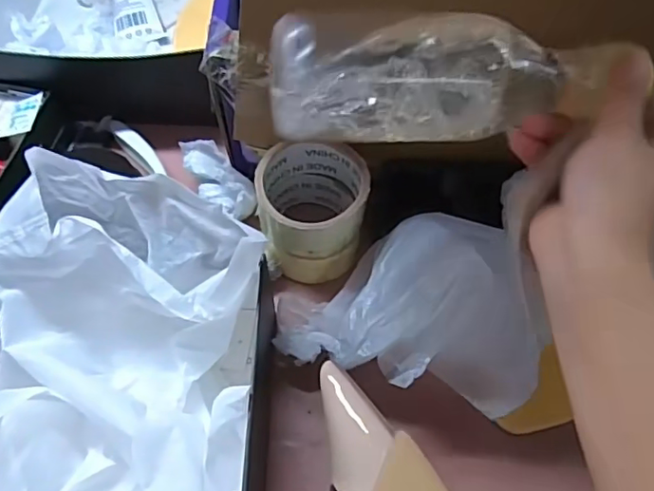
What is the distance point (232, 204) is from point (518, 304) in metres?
0.238

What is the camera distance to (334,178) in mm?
470

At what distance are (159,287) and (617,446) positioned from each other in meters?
0.253

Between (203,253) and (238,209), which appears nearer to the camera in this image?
(203,253)

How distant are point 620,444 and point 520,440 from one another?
0.166 meters

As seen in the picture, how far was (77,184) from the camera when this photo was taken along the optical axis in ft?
1.148

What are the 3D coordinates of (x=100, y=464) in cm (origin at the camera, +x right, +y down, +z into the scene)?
(-13.3, 12.8, 32.7)

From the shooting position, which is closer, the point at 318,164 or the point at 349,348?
the point at 349,348

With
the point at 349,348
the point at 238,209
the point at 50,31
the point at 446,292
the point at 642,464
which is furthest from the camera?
the point at 50,31

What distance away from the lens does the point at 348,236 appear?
16.79 inches

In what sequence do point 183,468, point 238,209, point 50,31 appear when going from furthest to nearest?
point 50,31 → point 238,209 → point 183,468

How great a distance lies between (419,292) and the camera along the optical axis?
1.172 ft

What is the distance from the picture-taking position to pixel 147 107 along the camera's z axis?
1.971ft

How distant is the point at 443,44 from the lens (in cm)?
28.7

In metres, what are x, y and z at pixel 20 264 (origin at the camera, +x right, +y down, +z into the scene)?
(-0.191, 0.012, 0.346)

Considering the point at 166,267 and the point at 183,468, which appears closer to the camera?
the point at 183,468

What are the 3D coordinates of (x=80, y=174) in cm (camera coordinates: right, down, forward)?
(-15.2, -4.4, 34.3)

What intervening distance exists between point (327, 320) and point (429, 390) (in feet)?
0.304

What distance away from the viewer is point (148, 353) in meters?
0.394

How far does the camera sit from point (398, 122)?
272mm

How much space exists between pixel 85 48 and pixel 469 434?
0.499 m

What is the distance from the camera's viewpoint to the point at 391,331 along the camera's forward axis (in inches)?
14.49

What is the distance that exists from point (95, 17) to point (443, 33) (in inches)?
18.96
